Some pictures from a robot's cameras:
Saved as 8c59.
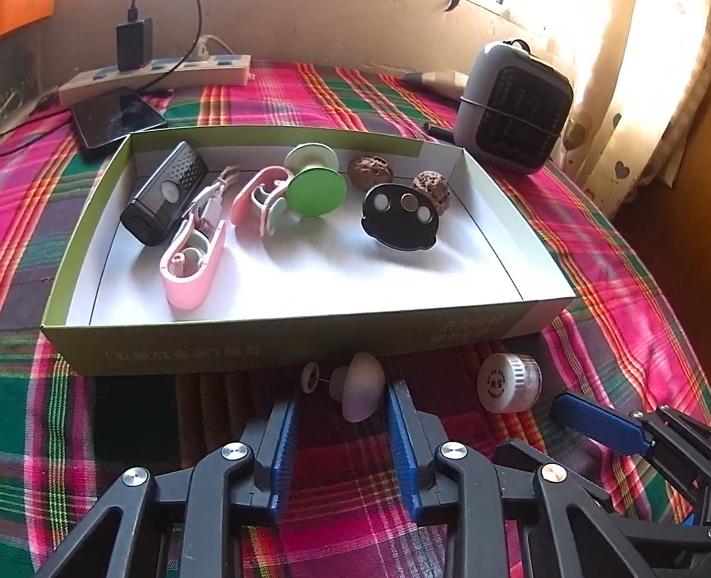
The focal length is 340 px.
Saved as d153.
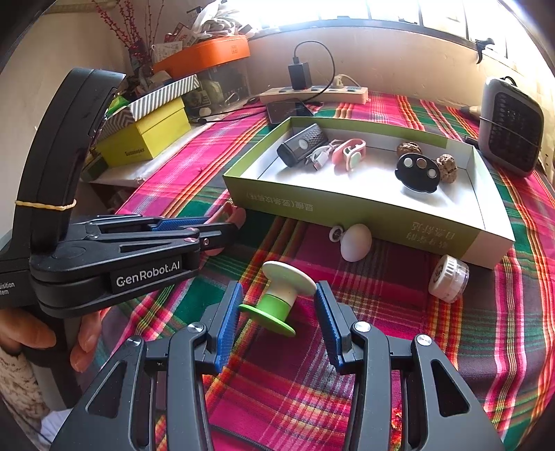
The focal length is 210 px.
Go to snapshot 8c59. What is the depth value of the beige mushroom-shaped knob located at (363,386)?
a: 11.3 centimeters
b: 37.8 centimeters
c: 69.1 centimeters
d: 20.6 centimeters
a
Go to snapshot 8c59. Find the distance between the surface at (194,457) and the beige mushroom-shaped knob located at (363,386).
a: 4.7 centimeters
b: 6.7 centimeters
b
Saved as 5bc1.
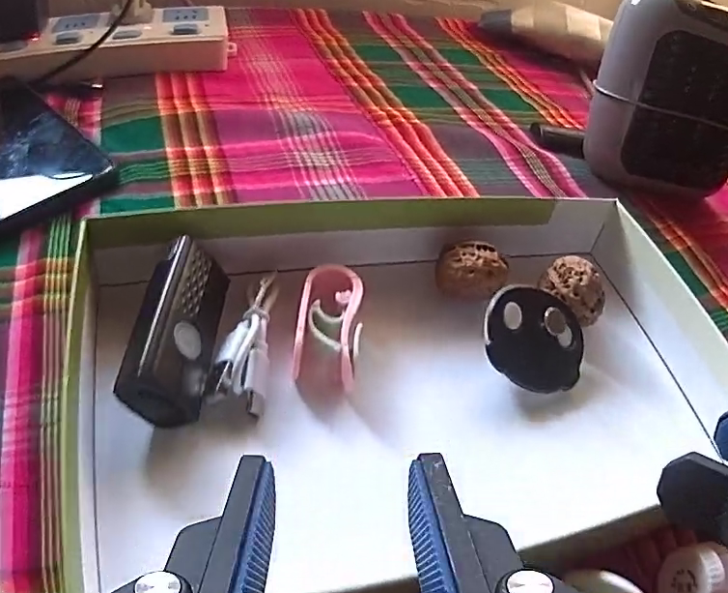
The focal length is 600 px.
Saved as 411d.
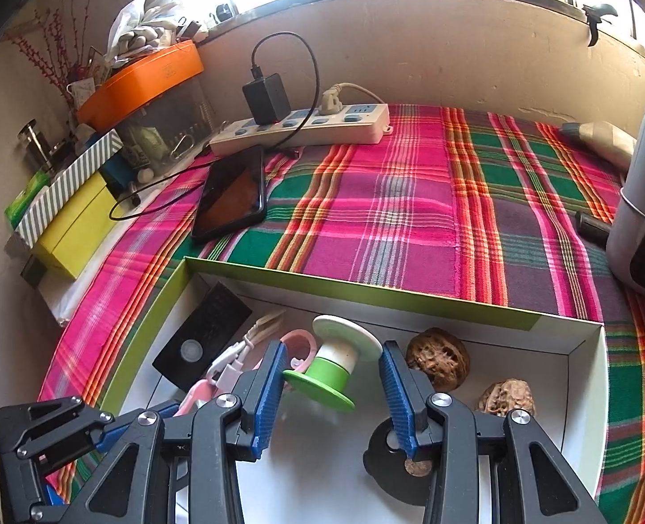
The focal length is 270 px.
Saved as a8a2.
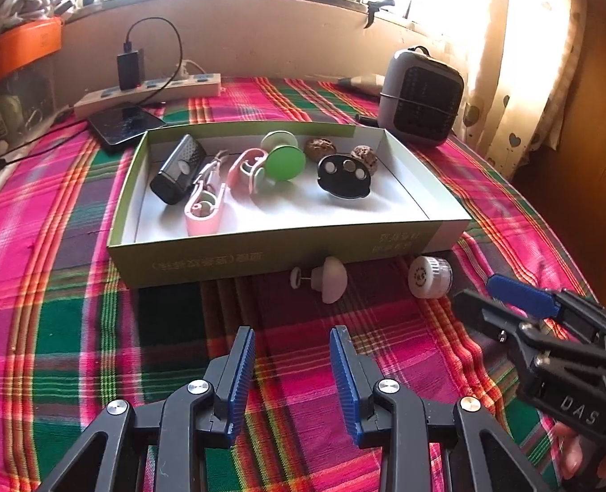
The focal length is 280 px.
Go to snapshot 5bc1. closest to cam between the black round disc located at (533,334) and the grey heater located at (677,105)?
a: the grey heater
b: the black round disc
b
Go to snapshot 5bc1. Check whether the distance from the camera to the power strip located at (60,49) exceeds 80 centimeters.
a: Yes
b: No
b
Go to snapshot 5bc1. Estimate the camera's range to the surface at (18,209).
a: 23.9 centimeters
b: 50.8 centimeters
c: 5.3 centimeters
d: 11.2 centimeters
a
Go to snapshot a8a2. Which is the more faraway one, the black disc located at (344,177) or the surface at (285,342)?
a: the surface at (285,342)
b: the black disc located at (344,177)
b
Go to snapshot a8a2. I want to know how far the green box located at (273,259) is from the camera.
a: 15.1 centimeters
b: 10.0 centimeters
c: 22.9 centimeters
a
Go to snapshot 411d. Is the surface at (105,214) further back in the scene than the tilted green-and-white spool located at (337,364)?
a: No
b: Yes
b
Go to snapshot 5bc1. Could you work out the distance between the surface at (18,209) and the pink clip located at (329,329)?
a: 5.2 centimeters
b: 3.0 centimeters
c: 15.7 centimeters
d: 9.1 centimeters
c
